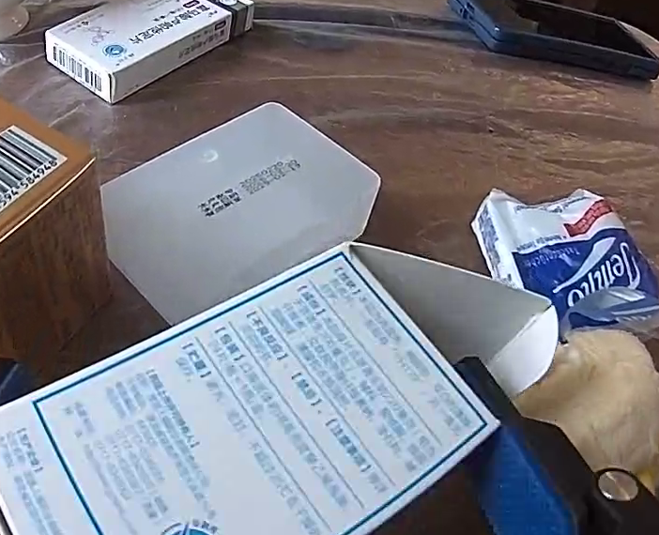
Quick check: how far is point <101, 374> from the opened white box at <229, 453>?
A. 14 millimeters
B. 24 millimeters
B
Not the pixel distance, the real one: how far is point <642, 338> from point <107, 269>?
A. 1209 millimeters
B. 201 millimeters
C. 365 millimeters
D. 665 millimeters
B
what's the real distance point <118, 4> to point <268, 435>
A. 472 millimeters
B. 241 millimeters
B
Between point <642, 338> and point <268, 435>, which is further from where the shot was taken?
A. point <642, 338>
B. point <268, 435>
A
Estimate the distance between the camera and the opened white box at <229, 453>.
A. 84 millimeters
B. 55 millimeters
A
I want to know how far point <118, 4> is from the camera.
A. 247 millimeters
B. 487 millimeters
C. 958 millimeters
A
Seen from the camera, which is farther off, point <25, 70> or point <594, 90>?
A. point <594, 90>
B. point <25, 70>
A
